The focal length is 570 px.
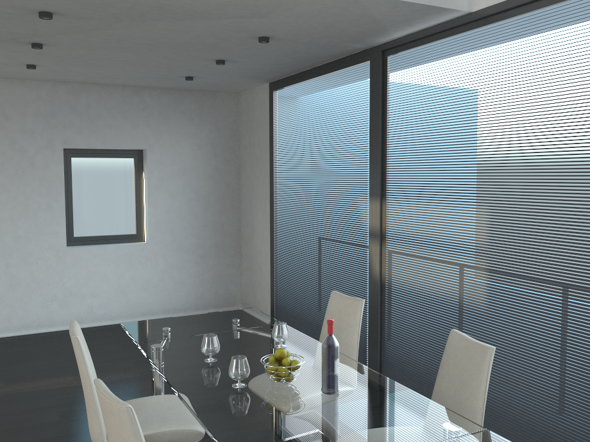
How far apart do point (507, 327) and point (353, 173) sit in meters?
1.91

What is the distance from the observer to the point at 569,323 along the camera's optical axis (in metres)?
3.03

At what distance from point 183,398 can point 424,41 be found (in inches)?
114

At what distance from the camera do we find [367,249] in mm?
4686

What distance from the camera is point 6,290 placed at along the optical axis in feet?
19.5

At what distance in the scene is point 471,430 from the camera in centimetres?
214

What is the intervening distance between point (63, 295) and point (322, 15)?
4.35m

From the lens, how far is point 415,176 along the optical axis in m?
4.08

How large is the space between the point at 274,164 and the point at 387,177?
196 centimetres

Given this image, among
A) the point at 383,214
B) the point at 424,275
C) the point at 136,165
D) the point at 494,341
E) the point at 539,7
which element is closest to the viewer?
the point at 539,7

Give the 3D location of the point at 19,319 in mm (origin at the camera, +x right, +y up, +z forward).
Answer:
(-2943, -1052, 6031)

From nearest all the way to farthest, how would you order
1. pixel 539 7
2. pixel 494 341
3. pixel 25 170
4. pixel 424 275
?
pixel 539 7 < pixel 494 341 < pixel 424 275 < pixel 25 170

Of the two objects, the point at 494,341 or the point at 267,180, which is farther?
the point at 267,180

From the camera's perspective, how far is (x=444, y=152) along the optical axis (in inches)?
152

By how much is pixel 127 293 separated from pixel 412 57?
421 cm

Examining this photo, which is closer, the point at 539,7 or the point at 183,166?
the point at 539,7

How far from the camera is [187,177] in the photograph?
6774mm

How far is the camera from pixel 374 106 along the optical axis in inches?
177

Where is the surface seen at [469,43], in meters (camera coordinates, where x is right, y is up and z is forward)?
(1.09, 1.12, 3.59)

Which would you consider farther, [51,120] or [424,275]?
[51,120]

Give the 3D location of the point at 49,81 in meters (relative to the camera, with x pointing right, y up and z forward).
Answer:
(-2.60, 1.49, 5.97)

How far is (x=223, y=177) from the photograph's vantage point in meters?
6.98

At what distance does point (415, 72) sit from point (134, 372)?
3.36 m
